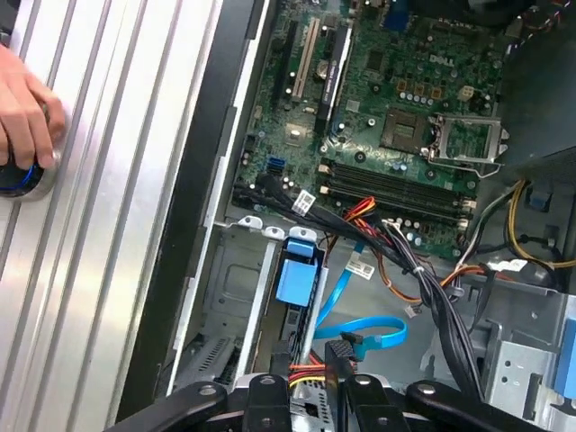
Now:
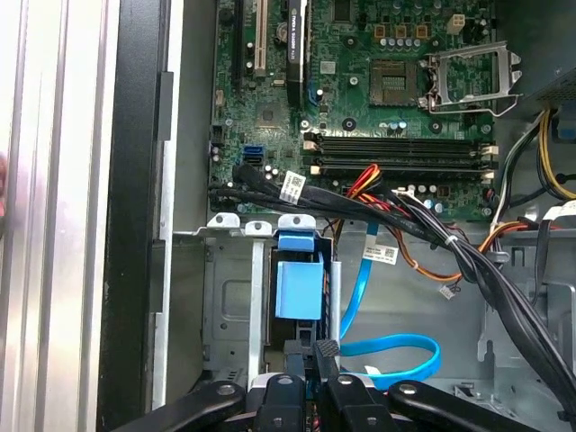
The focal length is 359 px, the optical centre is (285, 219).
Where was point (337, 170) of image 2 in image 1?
[342, 194]
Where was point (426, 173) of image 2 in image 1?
[413, 211]
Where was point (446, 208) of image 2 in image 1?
[425, 243]
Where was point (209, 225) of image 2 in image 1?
[239, 223]
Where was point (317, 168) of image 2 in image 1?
[326, 189]
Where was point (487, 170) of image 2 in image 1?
[462, 220]
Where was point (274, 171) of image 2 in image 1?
[291, 183]
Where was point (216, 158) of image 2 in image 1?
[245, 162]
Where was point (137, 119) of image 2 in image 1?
[205, 138]
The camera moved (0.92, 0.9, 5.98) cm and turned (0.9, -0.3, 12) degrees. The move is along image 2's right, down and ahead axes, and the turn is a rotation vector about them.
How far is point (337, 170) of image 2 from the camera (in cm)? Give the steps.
Match in image 1: (342, 194)
Lens distortion: small
With the camera's turn undone = (342, 194) rotated by (-0.9, 0.3, -12) degrees = (338, 188)
Shift in y = 188 - 170 = 18 px
Pixels from centre = 188 - 219 = -31 px
Depth = (focal length * move down - pixels from centre * move ahead) / shift = (359 * 0.9 - (-31) * 5.98) / 18 = (323.1 - (-185.38)) / 18 = 508.48 / 18 = 28.2 cm
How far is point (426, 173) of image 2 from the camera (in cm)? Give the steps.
Match in image 1: (413, 211)
Lens distortion: small
With the camera's turn undone = (413, 211) rotated by (-0.9, 0.3, -12) degrees = (411, 190)
Shift in y = 190 - 173 = 17 px
Pixels from centre = 190 - 219 = -29 px
Depth = (focal length * move down - pixels from centre * move ahead) / shift = (359 * 0.9 - (-29) * 5.98) / 17 = (323.1 - (-173.42)) / 17 = 496.52 / 17 = 29.2 cm
